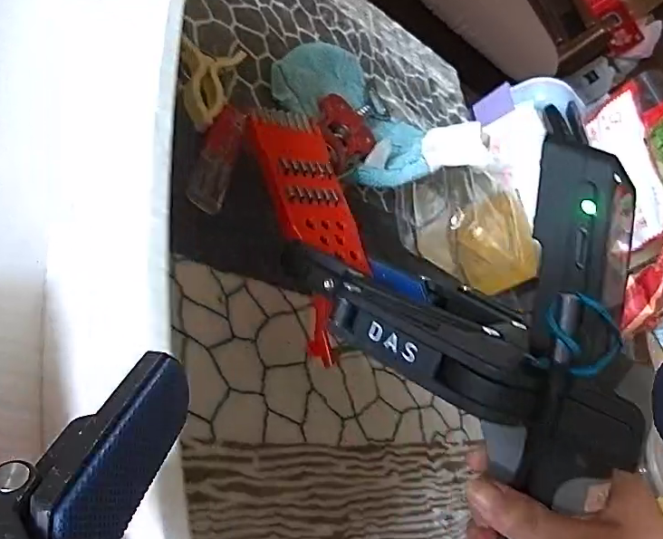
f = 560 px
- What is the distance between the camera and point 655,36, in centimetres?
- approximately 196.1 cm
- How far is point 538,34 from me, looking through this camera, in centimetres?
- approximately 132.2 cm
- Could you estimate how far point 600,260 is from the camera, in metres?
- approximately 0.180 m
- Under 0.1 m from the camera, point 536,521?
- nope
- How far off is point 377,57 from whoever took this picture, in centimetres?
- approximately 55.5 cm
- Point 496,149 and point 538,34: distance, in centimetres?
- approximately 95.6 cm
